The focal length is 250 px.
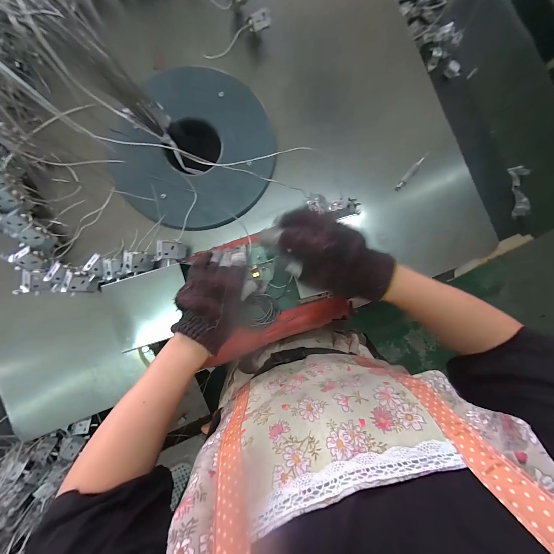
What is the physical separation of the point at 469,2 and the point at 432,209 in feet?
2.192

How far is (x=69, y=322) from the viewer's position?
581mm

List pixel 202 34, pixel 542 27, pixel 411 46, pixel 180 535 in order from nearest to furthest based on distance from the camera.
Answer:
pixel 180 535 → pixel 411 46 → pixel 202 34 → pixel 542 27

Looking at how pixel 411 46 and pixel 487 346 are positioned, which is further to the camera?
pixel 411 46

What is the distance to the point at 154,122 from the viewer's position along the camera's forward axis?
0.425 meters

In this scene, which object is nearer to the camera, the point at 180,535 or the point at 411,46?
the point at 180,535

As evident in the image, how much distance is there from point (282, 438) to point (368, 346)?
1.143 ft

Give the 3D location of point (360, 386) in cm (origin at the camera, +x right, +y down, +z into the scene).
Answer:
(8.3, 10.9, 24.5)

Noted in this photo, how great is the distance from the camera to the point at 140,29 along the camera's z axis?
537mm

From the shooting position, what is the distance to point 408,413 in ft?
0.700

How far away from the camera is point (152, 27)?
1.751ft

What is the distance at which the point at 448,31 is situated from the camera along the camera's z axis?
0.730 meters

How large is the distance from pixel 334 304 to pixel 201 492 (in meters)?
0.336

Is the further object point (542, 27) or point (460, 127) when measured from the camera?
point (542, 27)

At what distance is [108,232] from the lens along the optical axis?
1.541 ft

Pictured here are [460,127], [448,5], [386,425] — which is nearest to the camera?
[386,425]

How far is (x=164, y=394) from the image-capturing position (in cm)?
30.4

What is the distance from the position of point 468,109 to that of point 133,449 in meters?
1.241

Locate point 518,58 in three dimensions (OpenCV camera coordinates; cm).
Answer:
(68.4, -61.9, 69.8)

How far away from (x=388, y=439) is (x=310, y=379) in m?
0.097

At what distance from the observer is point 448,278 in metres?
0.774

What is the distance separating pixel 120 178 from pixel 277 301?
0.365 m

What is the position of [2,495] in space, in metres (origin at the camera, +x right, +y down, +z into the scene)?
(-0.615, 0.489, 0.552)
